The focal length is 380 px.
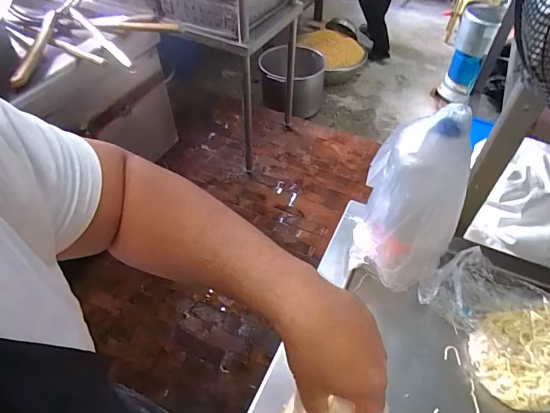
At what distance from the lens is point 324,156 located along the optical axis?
198.0 centimetres

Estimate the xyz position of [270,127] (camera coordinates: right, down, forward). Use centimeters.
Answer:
(-1.7, -43.1, 209.4)

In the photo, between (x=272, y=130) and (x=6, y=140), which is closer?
(x=6, y=140)

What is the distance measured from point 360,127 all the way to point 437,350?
6.688 feet

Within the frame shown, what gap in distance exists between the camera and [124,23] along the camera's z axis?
3.949 feet

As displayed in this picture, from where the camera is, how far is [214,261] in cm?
32.1

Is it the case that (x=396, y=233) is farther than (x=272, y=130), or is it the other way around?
(x=272, y=130)

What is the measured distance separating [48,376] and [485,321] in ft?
1.82

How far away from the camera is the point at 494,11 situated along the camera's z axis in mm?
2199

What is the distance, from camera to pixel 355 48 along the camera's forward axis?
2550 mm

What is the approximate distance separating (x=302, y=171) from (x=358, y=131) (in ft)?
2.59

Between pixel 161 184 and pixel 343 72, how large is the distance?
7.490 feet

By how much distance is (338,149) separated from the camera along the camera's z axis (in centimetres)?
200.6

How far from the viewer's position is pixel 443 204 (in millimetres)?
444

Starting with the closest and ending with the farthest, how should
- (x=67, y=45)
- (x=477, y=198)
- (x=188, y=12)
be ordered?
(x=477, y=198)
(x=67, y=45)
(x=188, y=12)

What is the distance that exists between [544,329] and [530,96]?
322 mm

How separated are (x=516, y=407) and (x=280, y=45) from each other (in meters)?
2.03

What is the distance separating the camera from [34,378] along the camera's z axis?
0.20 meters

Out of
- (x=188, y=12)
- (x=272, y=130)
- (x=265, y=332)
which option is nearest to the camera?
(x=265, y=332)

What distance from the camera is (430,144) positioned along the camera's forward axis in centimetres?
41.4

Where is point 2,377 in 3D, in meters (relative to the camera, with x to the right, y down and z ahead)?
(-0.123, 0.078, 0.182)

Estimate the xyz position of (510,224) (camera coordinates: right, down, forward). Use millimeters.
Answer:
(438, 34, 678)

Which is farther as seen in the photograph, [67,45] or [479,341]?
[67,45]
